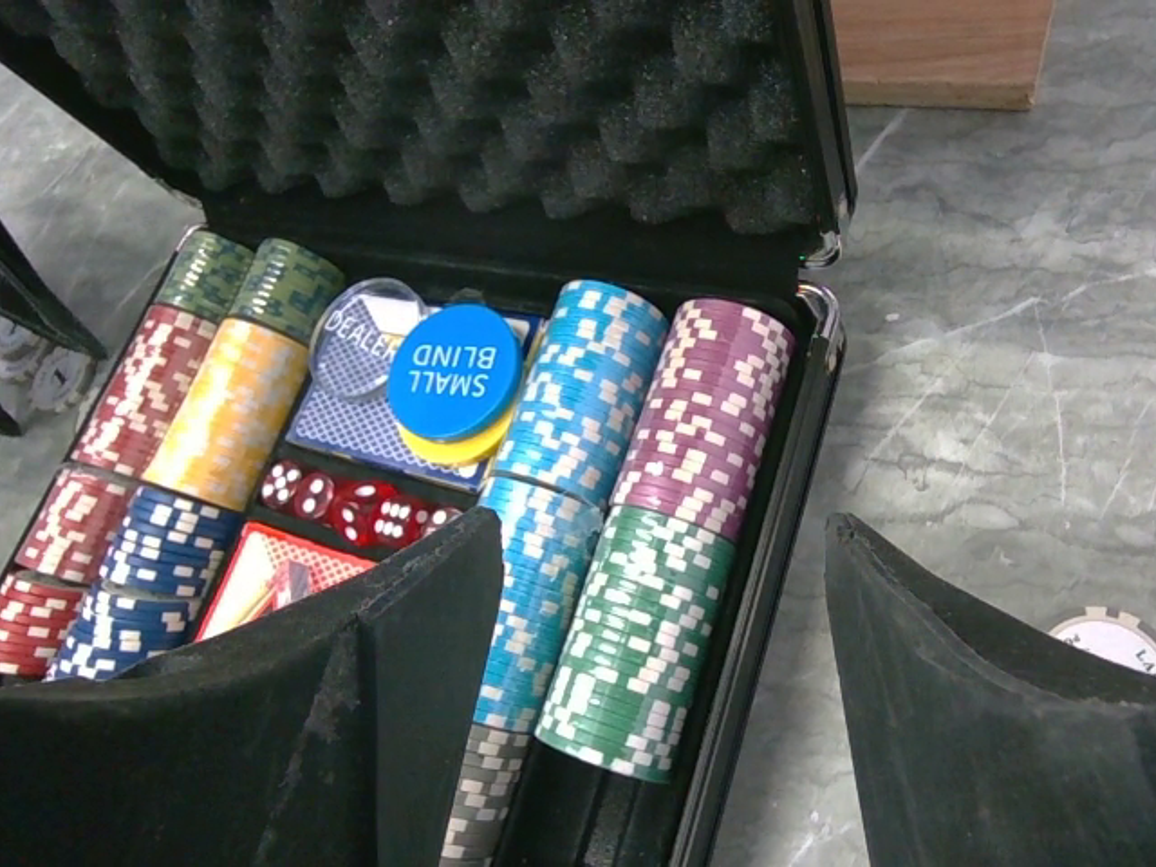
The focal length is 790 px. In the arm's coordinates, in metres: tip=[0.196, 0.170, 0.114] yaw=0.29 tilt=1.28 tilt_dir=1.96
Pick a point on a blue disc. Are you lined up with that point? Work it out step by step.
Blue disc: at (454, 378)
Where the gripper would land if lowered straight down: (759, 600)
Offset right in the image: about -0.101 m
Offset up in the image: about 0.078 m
Image right, in the arm's axes = (cos(yaw), sin(yaw)) = (cos(0.29), sin(0.29)) = (0.958, 0.286)
Image up, in the arm's axes = (-sin(yaw), cos(yaw)) = (-0.286, 0.958)
Move = offset right * image right + offset up * image up = -0.101 * (0.958, 0.286) + 0.078 * (-0.286, 0.958) = (-0.119, 0.046) m
Goal = tip + move = (0.196, 0.170) + (-0.119, 0.046) = (0.077, 0.216) m
Length of the move = sqrt((-0.119)^2 + 0.046^2) = 0.128 m
Lined up (within 0.02 m)? 0.128 >= 0.02, so no
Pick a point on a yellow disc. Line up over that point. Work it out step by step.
Yellow disc: at (459, 452)
Where the gripper would land if lowered straight down: (759, 600)
Offset right in the image: about -0.100 m
Offset up in the image: about 0.054 m
Image right, in the arm's axes = (cos(yaw), sin(yaw)) = (cos(0.29), sin(0.29)) = (0.958, 0.286)
Image up, in the arm's axes = (-sin(yaw), cos(yaw)) = (-0.286, 0.958)
Move = offset right * image right + offset up * image up = -0.100 * (0.958, 0.286) + 0.054 * (-0.286, 0.958) = (-0.111, 0.023) m
Goal = tip + move = (0.196, 0.170) + (-0.111, 0.023) = (0.085, 0.193) m
Length of the move = sqrt((-0.111)^2 + 0.023^2) = 0.113 m
Lined up before the move (within 0.02 m)? 0.113 >= 0.02, so no
